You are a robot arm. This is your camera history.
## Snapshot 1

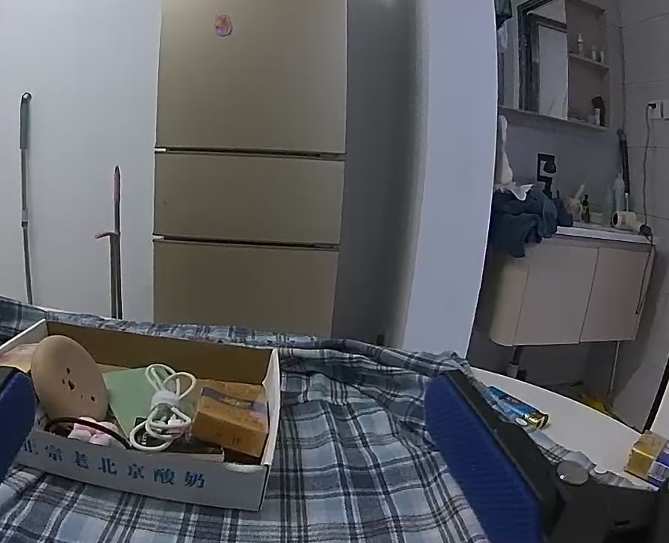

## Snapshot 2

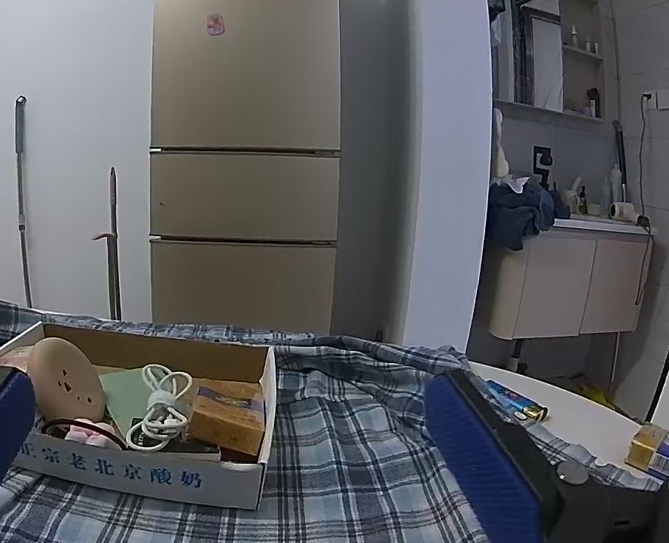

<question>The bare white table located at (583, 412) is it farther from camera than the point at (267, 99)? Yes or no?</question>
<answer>No</answer>
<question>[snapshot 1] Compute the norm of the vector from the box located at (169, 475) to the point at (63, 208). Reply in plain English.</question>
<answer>Estimated: 1.72 m.</answer>
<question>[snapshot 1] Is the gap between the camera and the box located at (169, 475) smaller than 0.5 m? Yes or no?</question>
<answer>Yes</answer>
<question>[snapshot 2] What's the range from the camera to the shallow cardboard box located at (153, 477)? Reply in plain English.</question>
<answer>Looks like 0.25 m.</answer>
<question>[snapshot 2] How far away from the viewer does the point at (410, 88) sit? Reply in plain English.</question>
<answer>Depth: 1.40 m.</answer>
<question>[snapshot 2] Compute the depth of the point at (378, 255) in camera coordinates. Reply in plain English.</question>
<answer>Its depth is about 1.77 m.</answer>
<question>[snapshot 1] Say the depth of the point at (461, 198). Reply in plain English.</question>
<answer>It's roughly 1.37 m from the lens.</answer>
